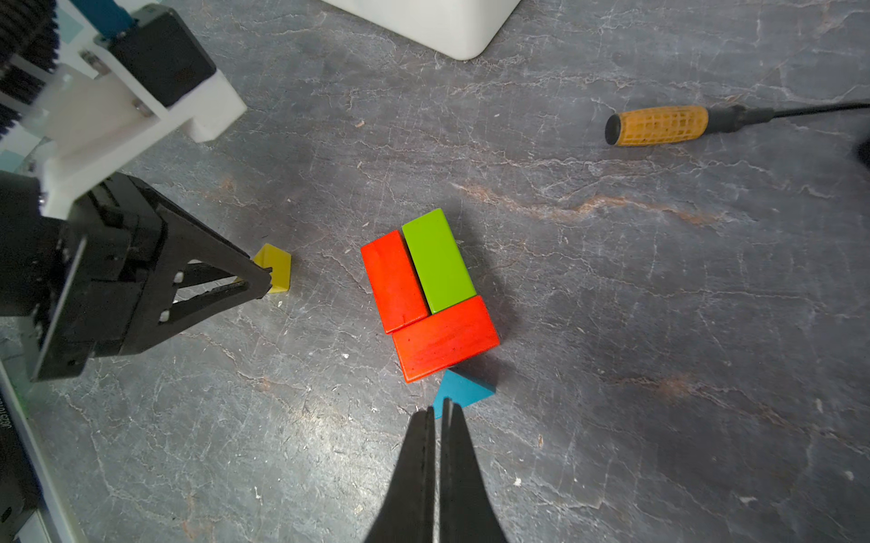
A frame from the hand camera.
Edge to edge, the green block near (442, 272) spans 30 mm.
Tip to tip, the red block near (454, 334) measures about 59 mm.
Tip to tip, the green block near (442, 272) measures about 60 mm.
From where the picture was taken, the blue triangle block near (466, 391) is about 172 mm away.
